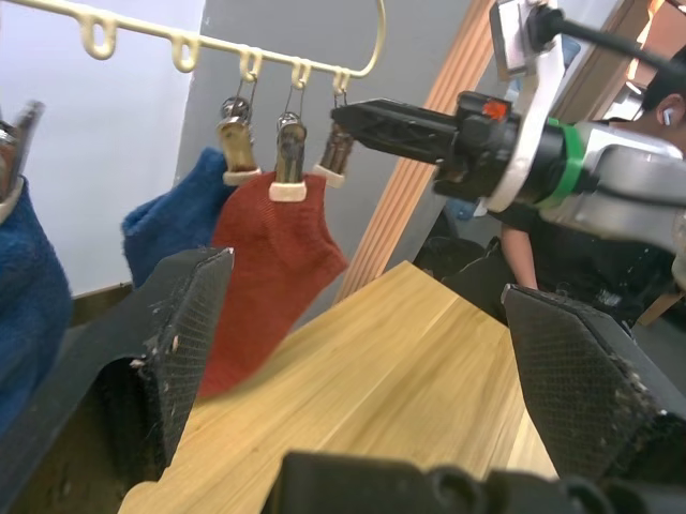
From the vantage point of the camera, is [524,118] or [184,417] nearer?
[184,417]

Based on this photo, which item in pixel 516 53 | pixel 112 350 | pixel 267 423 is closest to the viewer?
pixel 112 350

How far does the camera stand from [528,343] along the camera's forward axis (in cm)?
9.5

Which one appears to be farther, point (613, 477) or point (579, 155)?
point (579, 155)

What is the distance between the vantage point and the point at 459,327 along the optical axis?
1.739 feet

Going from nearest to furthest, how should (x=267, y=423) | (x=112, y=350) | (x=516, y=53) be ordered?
(x=112, y=350)
(x=516, y=53)
(x=267, y=423)

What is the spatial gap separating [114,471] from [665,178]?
274mm

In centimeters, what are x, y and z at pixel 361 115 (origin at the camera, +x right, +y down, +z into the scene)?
(1.4, -7.9, 23.5)

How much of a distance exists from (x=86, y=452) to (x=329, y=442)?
0.341 m

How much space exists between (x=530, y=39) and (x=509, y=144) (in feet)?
0.174

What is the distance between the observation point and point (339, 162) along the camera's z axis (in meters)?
0.263

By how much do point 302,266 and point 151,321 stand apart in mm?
244

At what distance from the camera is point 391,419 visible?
0.405m

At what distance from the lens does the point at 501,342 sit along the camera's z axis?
523 millimetres

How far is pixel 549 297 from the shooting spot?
9.1 centimetres

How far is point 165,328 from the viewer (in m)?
0.065

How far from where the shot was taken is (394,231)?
59.5 centimetres

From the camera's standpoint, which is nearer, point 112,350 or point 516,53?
point 112,350

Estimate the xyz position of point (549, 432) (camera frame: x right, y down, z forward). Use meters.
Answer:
(0.043, 0.035, 0.083)

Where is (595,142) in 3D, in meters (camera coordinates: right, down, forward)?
(0.144, -0.063, 0.229)

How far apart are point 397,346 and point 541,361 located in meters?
0.410

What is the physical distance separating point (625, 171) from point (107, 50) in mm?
263

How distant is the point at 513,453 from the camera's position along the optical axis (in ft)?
1.288
